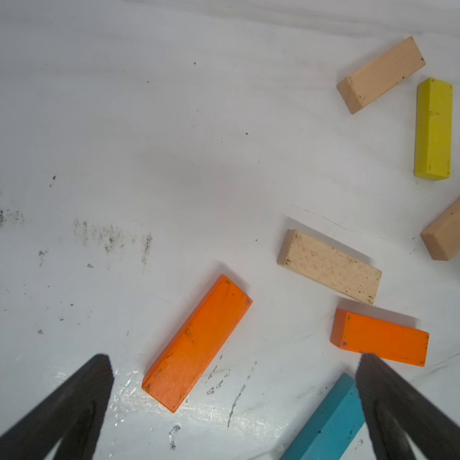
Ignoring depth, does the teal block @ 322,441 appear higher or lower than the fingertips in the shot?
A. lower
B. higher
A
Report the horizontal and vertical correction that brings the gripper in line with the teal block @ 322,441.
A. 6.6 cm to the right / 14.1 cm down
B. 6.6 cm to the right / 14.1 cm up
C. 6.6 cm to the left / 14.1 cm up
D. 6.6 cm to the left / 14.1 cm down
A
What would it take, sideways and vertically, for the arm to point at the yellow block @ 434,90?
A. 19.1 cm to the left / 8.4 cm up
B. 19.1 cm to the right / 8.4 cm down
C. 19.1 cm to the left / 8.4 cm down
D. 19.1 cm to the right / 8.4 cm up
D
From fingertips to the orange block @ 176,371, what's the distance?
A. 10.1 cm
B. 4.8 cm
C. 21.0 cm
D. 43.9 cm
A
